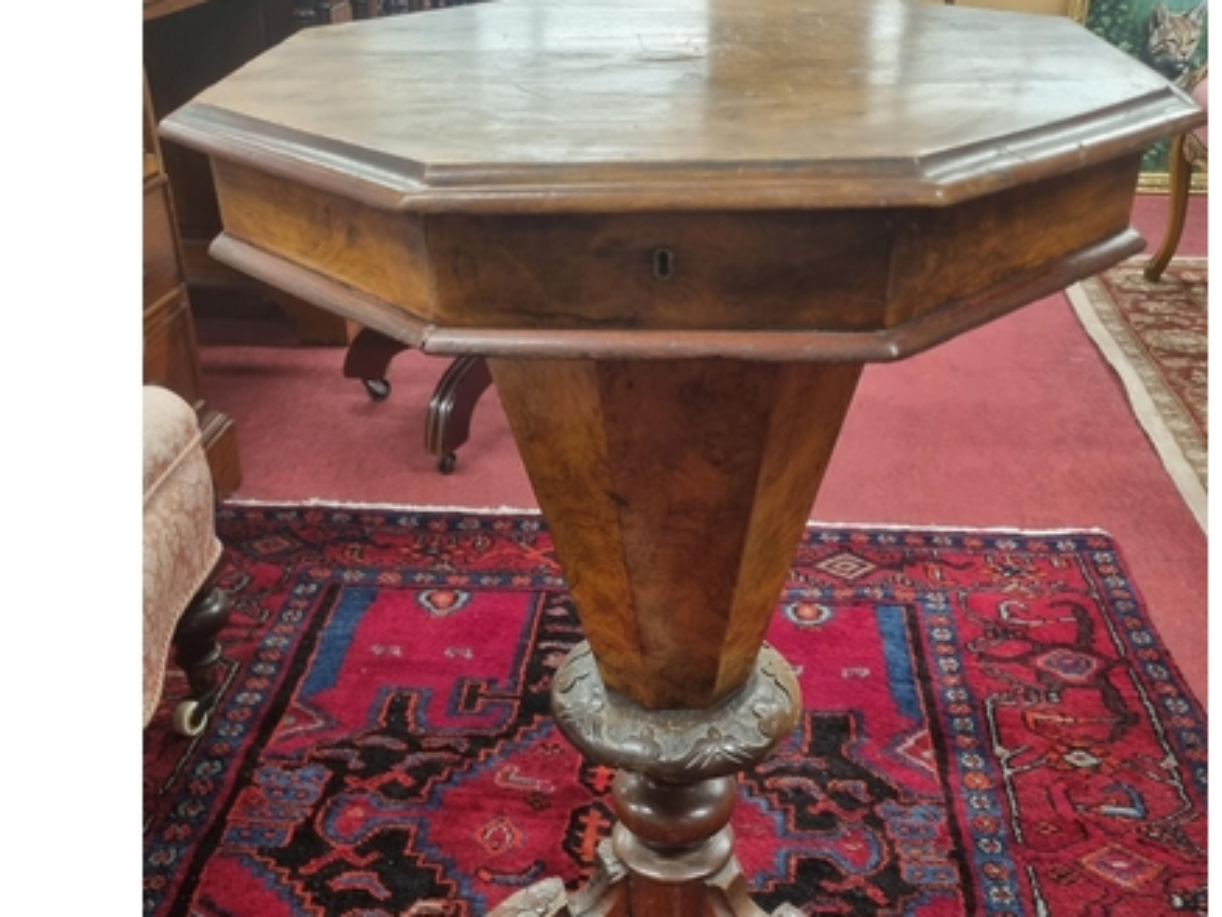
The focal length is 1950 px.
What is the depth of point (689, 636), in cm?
105.5
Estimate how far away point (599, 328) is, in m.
0.871
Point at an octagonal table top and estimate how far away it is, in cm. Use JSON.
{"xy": [683, 107], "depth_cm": 92.9}
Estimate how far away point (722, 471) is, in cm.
97.3
